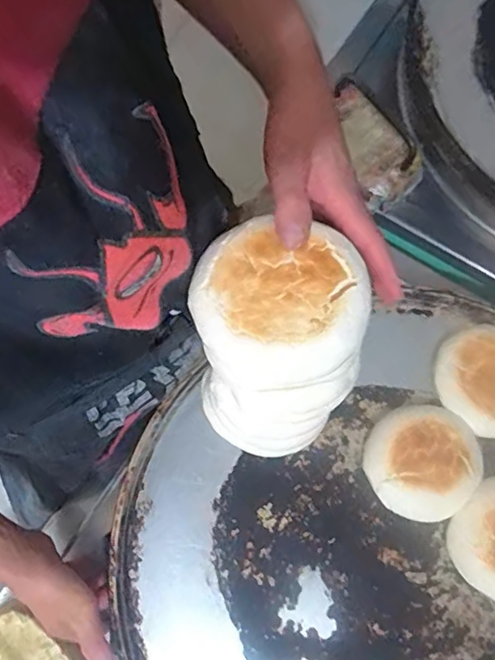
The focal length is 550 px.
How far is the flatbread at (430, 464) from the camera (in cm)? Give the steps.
Edges: (362, 464), (482, 464)
Actual span ≈ 12.1 cm
Apparent span = 482 − 362 = 120 px
Distance = focal length × actual span ÷ apparent span = 550 × 12.1 ÷ 120 = 55.5 cm
